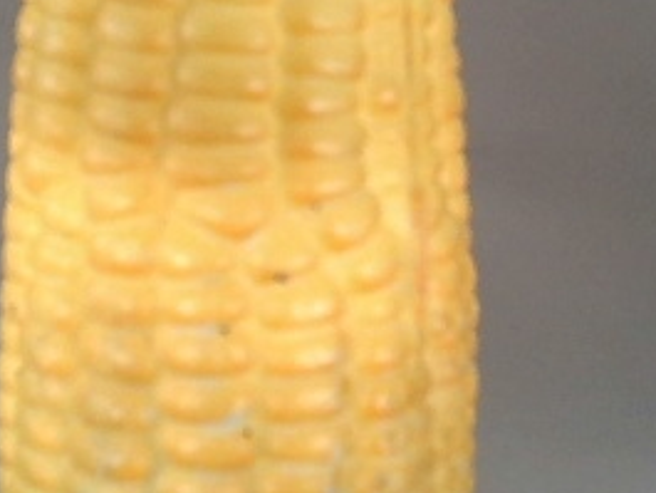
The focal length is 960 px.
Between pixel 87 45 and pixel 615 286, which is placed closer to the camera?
pixel 87 45

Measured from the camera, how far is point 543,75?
1.588 feet

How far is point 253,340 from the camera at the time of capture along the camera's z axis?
3.40 inches

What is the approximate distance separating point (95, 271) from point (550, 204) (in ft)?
1.506

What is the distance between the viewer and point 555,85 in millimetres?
486

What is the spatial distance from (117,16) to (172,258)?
2.2cm

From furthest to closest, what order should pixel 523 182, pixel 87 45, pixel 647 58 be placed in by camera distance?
pixel 523 182 > pixel 647 58 > pixel 87 45

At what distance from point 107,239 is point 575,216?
46.6cm

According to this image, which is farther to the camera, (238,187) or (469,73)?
(469,73)

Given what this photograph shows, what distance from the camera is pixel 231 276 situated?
8.6 cm

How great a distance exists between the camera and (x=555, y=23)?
1.541 feet

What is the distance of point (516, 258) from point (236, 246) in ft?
1.533

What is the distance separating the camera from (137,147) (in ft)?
0.281

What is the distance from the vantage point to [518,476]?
622 mm

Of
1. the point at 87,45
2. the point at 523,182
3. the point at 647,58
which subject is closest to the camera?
the point at 87,45

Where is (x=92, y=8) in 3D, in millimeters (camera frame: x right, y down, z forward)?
(-21, -22, 85)

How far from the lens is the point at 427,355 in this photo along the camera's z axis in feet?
0.321

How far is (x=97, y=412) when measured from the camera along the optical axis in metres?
0.087

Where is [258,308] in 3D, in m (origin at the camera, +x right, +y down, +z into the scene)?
(-0.006, 0.005, 0.086)

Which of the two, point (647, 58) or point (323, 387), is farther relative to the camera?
point (647, 58)

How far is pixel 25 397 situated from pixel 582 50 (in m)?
0.432

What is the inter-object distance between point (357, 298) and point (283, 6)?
0.028 m

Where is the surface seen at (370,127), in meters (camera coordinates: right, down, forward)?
(0.004, -0.011, 0.091)
